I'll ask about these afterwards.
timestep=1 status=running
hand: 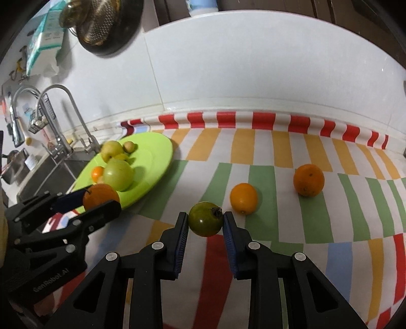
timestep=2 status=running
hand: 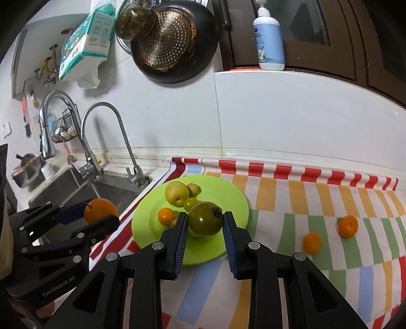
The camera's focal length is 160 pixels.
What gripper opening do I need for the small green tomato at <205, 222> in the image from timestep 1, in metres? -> about 0.026m
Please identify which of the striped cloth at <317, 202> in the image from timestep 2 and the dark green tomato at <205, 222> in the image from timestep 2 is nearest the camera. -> the dark green tomato
